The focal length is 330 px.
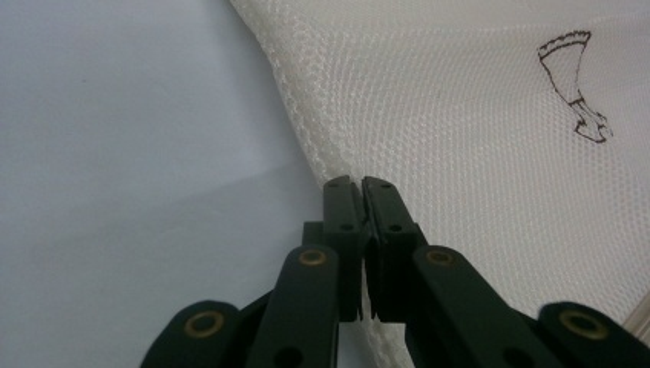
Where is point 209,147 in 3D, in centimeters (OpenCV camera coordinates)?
(-4.4, -1.4, 12.6)

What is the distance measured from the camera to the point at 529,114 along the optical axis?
19.6cm

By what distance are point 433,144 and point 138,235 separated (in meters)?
0.126

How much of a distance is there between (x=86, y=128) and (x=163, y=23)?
2.17 inches

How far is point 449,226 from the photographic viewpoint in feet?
0.458

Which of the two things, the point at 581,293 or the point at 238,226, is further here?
the point at 581,293

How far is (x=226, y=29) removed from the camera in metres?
0.147

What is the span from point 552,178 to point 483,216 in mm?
66

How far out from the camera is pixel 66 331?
0.093 meters

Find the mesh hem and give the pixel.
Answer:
(322,144)

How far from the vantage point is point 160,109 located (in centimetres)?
12.5

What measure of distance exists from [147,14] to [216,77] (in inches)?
1.52

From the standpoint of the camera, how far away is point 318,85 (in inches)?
4.99

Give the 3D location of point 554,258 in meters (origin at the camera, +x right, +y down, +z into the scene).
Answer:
(0.112, 0.036, 0.162)

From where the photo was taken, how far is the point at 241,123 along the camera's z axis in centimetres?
13.4

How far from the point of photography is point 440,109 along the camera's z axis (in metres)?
0.168

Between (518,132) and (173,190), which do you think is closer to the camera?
(173,190)
